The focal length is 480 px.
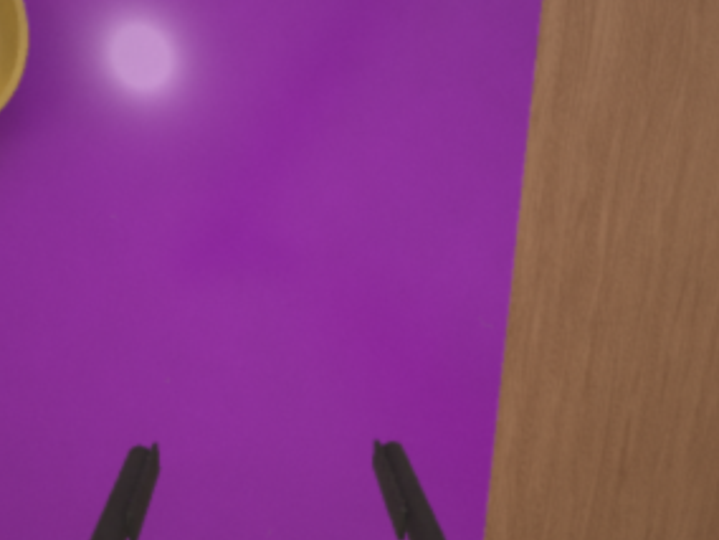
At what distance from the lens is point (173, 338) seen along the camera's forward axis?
23.6 cm

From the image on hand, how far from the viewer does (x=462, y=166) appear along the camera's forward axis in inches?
10.17

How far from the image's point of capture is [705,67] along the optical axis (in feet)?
3.408

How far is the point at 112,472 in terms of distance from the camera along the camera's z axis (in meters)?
0.243

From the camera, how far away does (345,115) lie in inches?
9.32

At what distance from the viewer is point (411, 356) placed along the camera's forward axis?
0.901 ft

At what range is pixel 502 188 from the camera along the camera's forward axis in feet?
0.876

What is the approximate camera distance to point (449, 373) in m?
0.283

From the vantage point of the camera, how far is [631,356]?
3.768 feet
